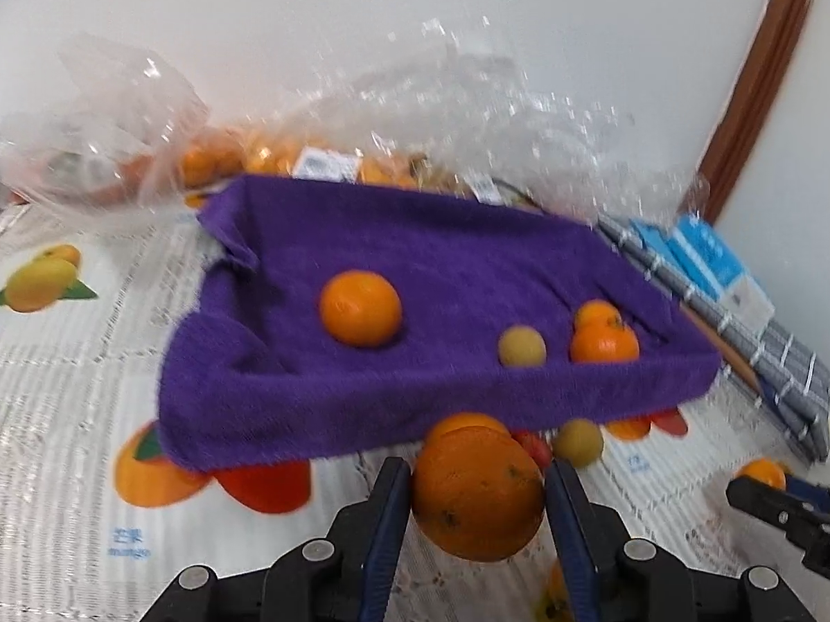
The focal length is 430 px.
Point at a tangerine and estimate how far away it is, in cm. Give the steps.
Location: (360, 317)
Endpoints: (361, 271), (361, 348)
Apparent size = 348 - 271 = 77 px
Real size: about 3.8 cm
Depth = focal length * real size / apparent size = 430 * 3.8 / 77 = 21.2 cm
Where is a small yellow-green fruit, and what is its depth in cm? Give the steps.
Location: (521, 346)
Endpoints: (498, 347), (545, 347)
Apparent size = 545 - 498 = 47 px
Real size: about 2.6 cm
Depth = focal length * real size / apparent size = 430 * 2.6 / 47 = 23.8 cm
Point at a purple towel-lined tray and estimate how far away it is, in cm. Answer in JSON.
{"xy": [416, 393], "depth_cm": 16.1}
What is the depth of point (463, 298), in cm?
28.0
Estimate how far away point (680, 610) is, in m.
0.059
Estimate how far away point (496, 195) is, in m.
0.410
